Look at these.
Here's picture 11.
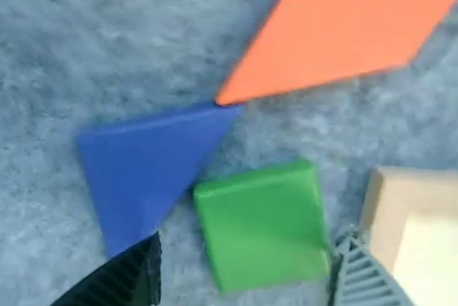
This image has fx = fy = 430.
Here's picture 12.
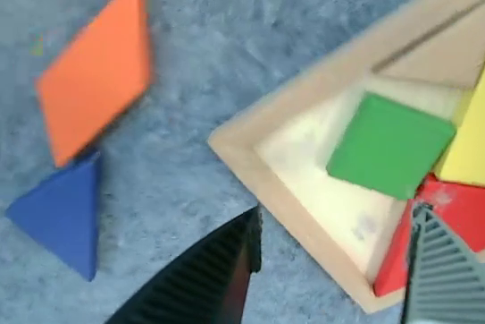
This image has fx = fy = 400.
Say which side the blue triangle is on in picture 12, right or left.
left
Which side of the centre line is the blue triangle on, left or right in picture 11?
left
